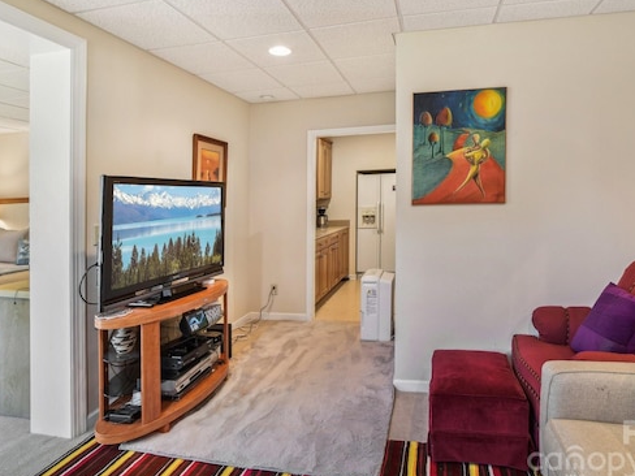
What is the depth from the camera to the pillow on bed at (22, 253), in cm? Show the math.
Edge pixels: (23, 238), (22, 265)
Actual size parallel to the image plane ≈ 32.3 cm
Size in pixels = √((23 - 22)² + (265 - 238)²) = 27 px
Focal length ≈ 400 px
Depth = focal length × actual size / size in pixels = 400 × 32.3 / 27 = 478.5 cm
